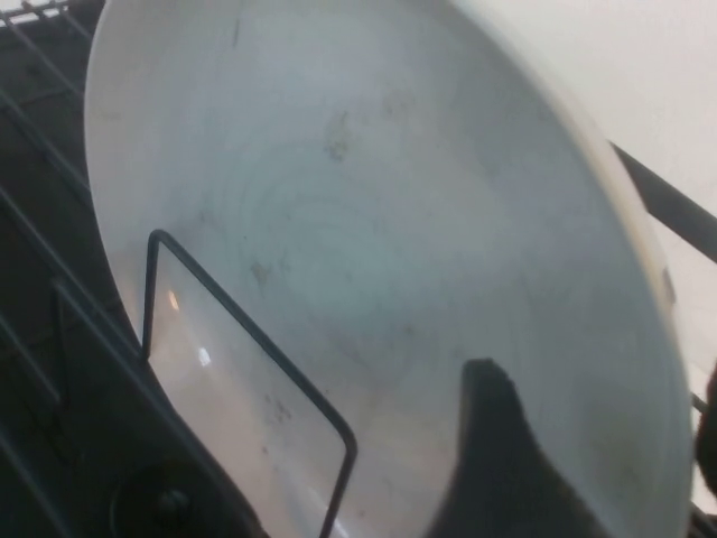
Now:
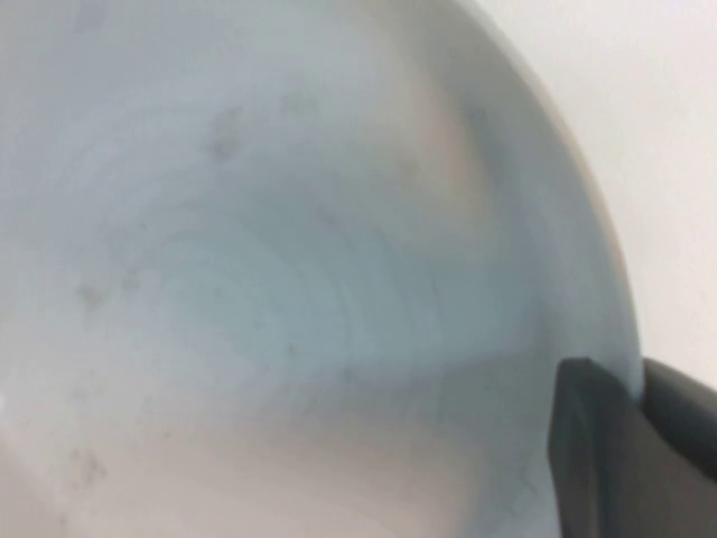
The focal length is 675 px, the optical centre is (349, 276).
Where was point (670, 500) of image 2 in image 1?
on the gripper
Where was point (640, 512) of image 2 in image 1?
on the gripper
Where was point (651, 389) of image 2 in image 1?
on the gripper
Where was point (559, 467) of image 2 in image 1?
on the gripper
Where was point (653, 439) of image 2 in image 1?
on the gripper
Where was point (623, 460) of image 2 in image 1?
on the gripper
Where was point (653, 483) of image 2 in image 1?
on the gripper
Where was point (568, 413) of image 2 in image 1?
on the gripper
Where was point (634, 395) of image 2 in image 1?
on the gripper
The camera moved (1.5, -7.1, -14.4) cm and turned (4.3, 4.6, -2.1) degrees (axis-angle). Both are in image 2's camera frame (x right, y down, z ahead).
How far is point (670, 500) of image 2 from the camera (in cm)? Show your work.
Match in image 1: it moves with the camera, so can't triangulate
Estimated depth ≈ 7.1 cm
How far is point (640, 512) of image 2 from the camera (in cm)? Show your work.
Match in image 1: it moves with the camera, so can't triangulate
Estimated depth ≈ 6.9 cm
